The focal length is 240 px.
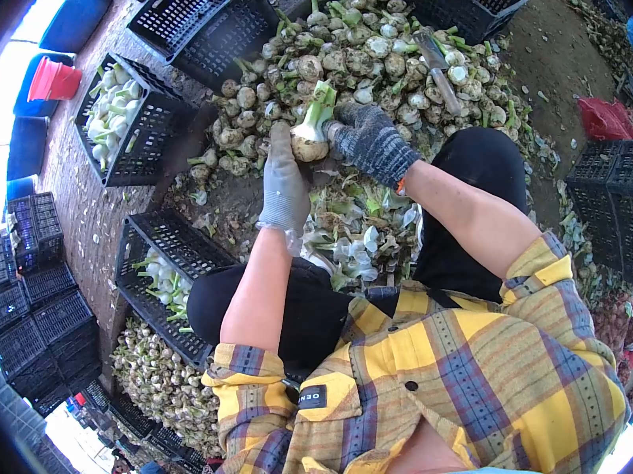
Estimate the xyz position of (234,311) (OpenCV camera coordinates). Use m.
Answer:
(-0.098, 0.088, 0.268)

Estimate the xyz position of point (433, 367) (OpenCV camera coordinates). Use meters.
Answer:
(0.113, 0.130, 0.194)

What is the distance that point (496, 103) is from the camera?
500mm

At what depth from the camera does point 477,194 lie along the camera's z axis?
8.59 inches

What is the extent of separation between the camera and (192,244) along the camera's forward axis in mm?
746

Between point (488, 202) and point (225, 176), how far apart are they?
743mm

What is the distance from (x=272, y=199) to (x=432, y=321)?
227 mm

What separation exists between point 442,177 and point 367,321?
249 millimetres

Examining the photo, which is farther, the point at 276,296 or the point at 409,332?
the point at 276,296

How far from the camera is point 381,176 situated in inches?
9.58

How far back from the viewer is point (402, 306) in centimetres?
33.7

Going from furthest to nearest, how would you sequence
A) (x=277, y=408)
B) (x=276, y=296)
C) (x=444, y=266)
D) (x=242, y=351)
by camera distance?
(x=444, y=266)
(x=276, y=296)
(x=242, y=351)
(x=277, y=408)

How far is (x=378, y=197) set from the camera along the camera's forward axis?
2.061 ft

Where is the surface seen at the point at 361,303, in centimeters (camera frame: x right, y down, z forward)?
(7.7, 11.5, 40.1)

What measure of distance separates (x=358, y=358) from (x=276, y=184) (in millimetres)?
215

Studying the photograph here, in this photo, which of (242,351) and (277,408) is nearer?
(277,408)

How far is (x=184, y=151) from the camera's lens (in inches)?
26.85

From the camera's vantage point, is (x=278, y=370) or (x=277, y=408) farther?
(x=278, y=370)

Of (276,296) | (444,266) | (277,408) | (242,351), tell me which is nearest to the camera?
(277,408)

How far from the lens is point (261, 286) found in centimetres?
26.9

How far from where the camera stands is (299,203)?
271mm

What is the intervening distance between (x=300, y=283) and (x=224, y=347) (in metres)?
0.230

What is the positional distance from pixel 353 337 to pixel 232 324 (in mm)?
205
